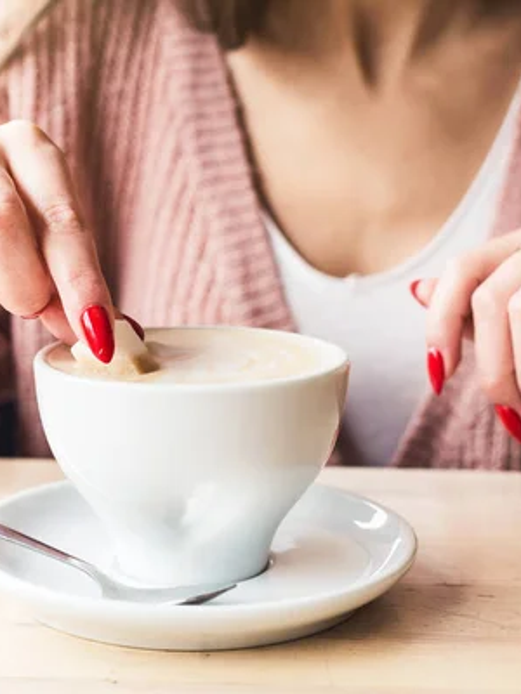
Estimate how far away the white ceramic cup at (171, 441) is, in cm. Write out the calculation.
Edges: (34, 383), (348, 383)
Actual span ~ 13.4 cm
Span in the image = 348 - 34 = 314 px
Focal length ~ 1170 px
Depth = focal length * actual span / span in the image = 1170 * 13.4 / 314 = 49.9 cm
